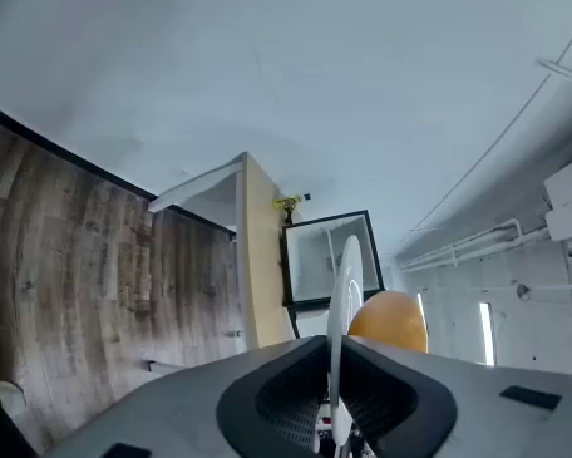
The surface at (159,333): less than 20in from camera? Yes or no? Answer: no
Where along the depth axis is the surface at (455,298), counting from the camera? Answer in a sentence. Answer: The camera sees the surface at (455,298) at a depth of 291.7cm.
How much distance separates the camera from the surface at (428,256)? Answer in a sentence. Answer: Measured from the camera, the surface at (428,256) is 291.4cm away.
